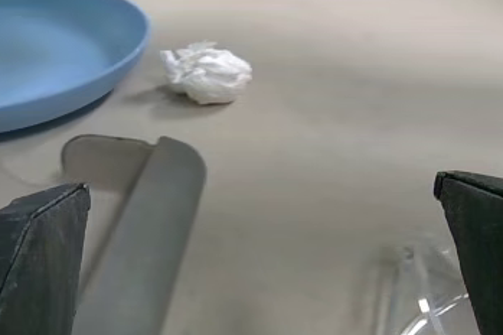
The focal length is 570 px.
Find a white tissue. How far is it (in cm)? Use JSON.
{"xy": [203, 72], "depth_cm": 30.0}
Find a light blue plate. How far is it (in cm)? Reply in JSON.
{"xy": [38, 48], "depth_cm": 34.7}
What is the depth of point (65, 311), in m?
0.09
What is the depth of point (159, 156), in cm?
22.5
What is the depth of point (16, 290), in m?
0.07
